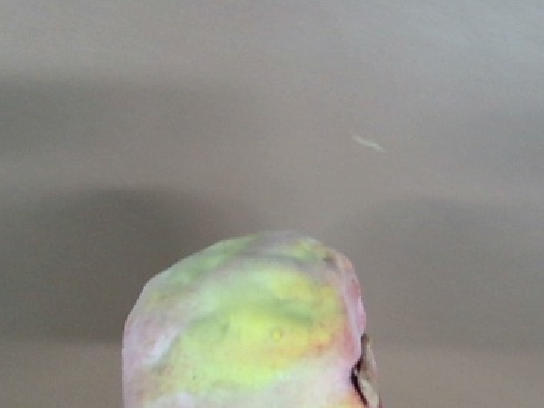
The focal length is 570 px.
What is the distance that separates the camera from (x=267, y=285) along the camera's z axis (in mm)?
123

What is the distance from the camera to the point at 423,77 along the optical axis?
251mm

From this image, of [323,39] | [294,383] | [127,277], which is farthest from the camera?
[127,277]

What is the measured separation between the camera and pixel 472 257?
272mm

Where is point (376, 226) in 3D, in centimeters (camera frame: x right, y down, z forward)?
(4.9, 1.1, 26.7)

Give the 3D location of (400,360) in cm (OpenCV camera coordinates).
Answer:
(6.6, 8.0, 28.5)

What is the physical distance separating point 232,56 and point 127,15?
46 millimetres

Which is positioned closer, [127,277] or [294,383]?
[294,383]

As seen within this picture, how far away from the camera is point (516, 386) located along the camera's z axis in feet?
0.95

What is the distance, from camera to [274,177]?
0.26m

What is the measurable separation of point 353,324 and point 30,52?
0.19 m

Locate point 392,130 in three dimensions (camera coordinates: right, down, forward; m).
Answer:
(0.055, -0.033, 0.257)

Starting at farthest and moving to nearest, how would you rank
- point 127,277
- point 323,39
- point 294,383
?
point 127,277 > point 323,39 > point 294,383

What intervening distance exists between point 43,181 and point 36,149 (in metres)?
0.01

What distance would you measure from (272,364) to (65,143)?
177 mm

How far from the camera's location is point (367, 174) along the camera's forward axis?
261 millimetres

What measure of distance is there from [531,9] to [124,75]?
0.18m

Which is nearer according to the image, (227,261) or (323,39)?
(227,261)

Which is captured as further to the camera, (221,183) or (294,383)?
(221,183)

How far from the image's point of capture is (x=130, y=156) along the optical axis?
256 millimetres

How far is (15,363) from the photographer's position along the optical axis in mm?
279

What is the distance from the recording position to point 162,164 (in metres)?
0.26
